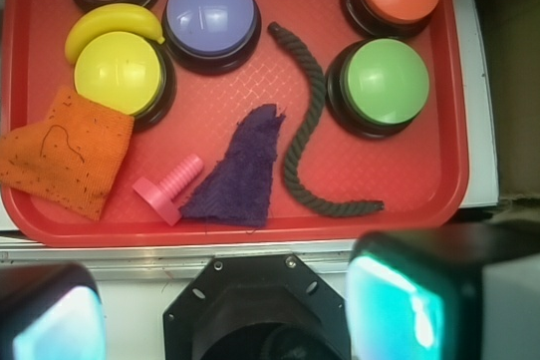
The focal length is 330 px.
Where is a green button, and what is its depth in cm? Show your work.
Pixel: (388, 75)
Opposite edges: (356, 51), (417, 112)
Span in pixels = √((417 − 356)² + (112 − 51)²) = 86 px
Real span ≈ 7.1 cm
Distance = focal length × real span / span in pixels = 330 × 7.1 / 86 = 27.2 cm
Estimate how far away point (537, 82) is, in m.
0.27
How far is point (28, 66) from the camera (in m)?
0.29
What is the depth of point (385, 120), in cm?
26.6
